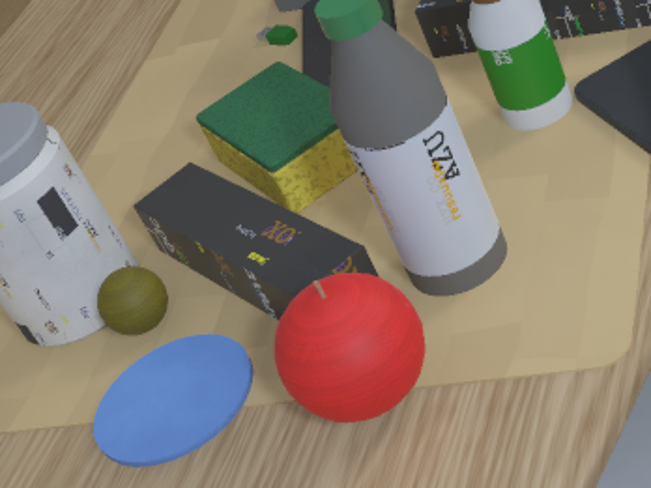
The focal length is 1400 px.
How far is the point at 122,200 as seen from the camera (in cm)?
95.0

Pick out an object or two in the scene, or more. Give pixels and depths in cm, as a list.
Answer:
- ball (131, 300): 79.8 cm
- bottle (515, 47): 79.5 cm

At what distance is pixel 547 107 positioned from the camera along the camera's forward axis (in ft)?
2.692

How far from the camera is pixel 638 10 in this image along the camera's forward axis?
2.825 ft

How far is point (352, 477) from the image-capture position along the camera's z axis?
671 millimetres

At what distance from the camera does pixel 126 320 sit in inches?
31.54

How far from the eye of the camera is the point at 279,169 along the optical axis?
33.01 inches

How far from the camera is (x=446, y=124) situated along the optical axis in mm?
693
